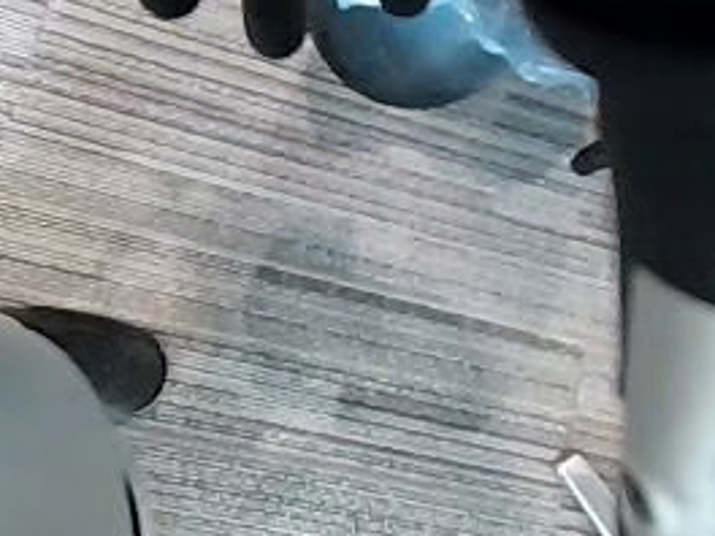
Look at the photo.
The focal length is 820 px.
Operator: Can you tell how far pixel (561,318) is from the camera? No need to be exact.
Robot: Depth: 0.66 metres.
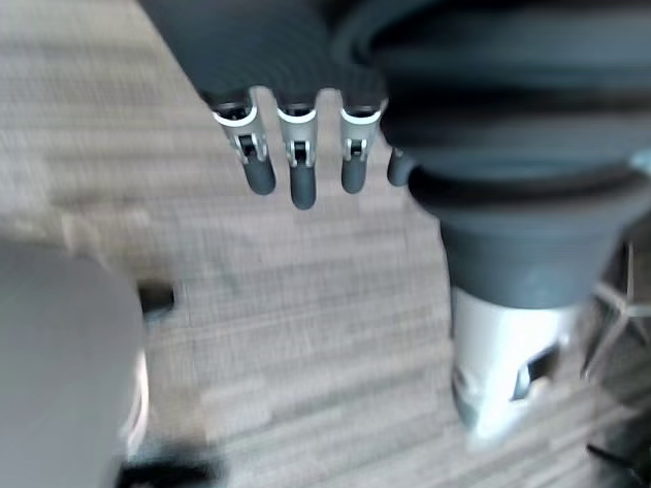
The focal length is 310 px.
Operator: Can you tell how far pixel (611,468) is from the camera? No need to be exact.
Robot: Depth: 0.87 metres.
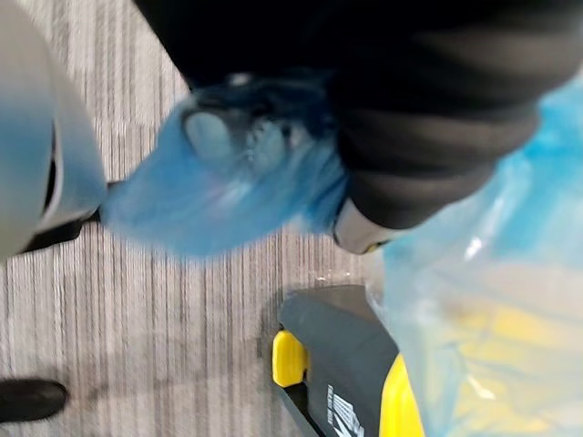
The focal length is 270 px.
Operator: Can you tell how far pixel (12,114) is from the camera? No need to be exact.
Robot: Depth: 0.09 metres.
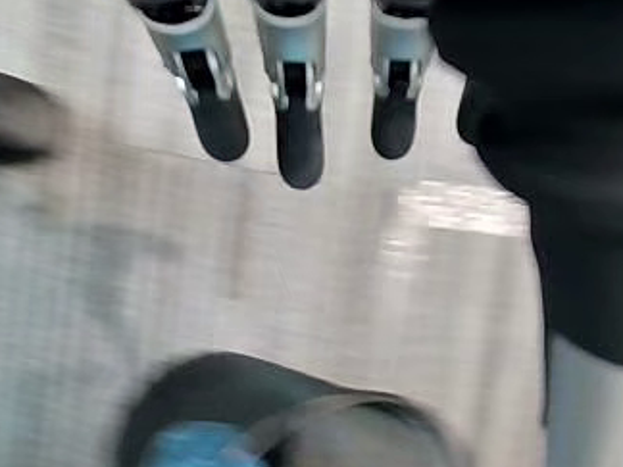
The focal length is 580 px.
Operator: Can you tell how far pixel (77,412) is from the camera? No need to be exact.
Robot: Depth: 0.51 metres.
